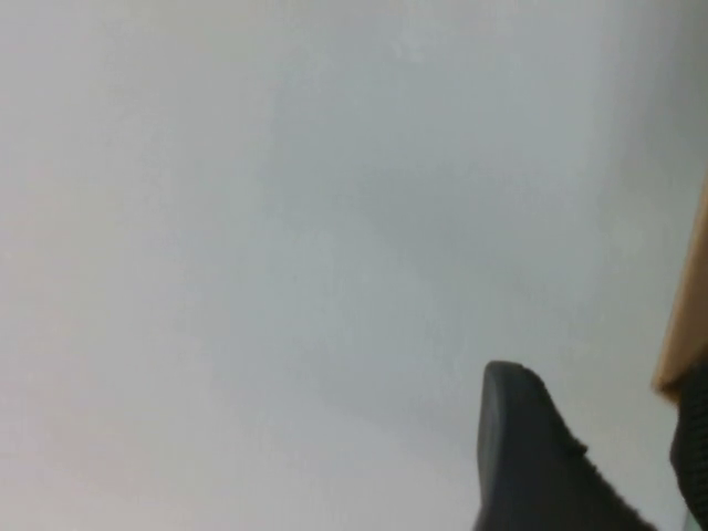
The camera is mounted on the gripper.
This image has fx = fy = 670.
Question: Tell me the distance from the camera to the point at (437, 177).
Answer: 9.9 in

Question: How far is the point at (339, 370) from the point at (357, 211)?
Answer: 2.6 in

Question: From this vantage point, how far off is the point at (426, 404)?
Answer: 11.1 in

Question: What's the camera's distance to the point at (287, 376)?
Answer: 10.5 in

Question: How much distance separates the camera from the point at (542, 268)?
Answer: 10.9 in

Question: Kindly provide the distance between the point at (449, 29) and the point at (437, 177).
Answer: 2.0 in

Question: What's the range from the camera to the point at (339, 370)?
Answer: 10.7 in

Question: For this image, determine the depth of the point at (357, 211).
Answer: 9.8 in

